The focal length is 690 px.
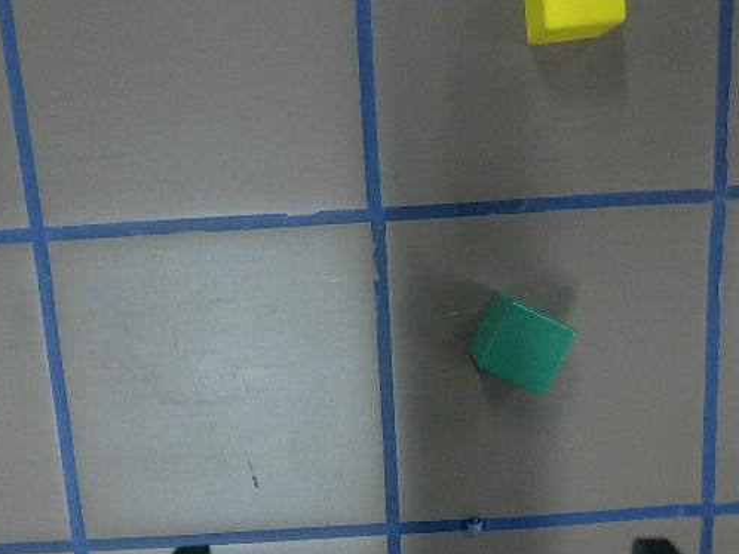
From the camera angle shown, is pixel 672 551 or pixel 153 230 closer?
pixel 672 551

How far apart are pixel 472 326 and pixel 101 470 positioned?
297 mm

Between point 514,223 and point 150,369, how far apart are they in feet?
0.925

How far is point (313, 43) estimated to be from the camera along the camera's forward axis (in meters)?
0.471

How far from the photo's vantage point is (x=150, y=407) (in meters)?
0.502

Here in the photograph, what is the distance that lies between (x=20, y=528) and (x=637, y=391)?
47.6cm

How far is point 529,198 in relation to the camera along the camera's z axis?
1.596 ft

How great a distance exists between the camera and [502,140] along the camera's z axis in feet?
1.578

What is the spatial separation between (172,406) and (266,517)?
0.111 metres

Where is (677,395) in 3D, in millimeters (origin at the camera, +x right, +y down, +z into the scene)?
(227, 88, 507)

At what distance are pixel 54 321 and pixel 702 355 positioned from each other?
471 millimetres

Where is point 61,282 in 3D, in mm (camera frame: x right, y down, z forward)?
(-220, 4, 490)

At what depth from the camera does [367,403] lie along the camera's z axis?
1.654 ft

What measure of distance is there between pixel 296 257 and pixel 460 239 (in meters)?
0.117

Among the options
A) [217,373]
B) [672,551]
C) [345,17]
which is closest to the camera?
[672,551]

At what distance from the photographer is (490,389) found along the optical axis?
0.504 meters

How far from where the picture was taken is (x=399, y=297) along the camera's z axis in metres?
0.494

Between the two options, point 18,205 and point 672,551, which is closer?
point 672,551

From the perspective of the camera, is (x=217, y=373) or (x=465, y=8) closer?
(x=465, y=8)

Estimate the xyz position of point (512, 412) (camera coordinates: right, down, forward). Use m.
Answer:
(0.106, 0.100, 0.506)

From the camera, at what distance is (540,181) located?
1.592ft

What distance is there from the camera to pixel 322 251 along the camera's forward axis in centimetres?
48.9

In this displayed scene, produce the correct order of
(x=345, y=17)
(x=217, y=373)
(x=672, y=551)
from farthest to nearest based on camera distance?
(x=217, y=373) → (x=345, y=17) → (x=672, y=551)
